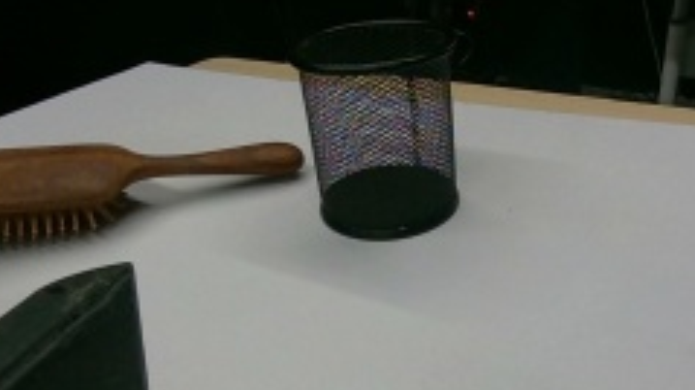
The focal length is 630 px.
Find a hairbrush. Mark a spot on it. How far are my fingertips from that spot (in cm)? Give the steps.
Where the fingertips would meet: at (435, 283), depth ≈ 11.2 cm
Hairbrush: at (47, 187), depth ≈ 36.2 cm
Ahead = object depth - fingertip depth = 36.2 - 11.2 = 25.0 cm
Right of the fingertips ≈ -20.3 cm
Down from the fingertips ≈ -4.0 cm
Straight-line distance = √(ahead² + right² + down²) = √(25.0² + (-20.3)² + (-4.0)²) = 32.5 cm
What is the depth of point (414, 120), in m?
0.318
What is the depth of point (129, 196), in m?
0.428
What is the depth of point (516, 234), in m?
0.342
